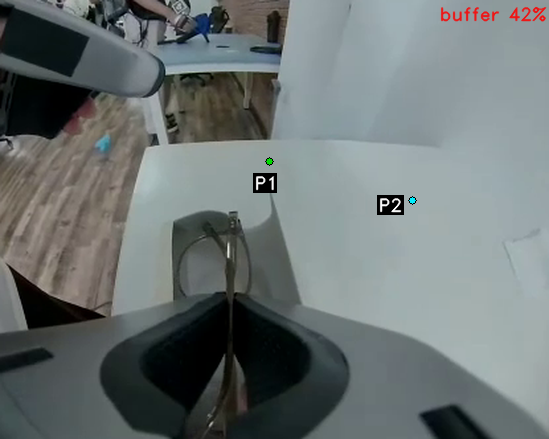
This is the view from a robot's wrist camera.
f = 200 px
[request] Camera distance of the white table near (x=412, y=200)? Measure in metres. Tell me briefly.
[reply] Looking through the camera, the white table near (x=412, y=200) is about 0.26 m away.
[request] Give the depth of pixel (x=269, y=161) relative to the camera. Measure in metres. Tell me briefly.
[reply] In this image, the depth of pixel (x=269, y=161) is roughly 0.24 m.
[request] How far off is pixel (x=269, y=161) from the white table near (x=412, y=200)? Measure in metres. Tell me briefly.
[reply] The 3D distance between the white table near (x=412, y=200) and pixel (x=269, y=161) comes to 0.20 m.
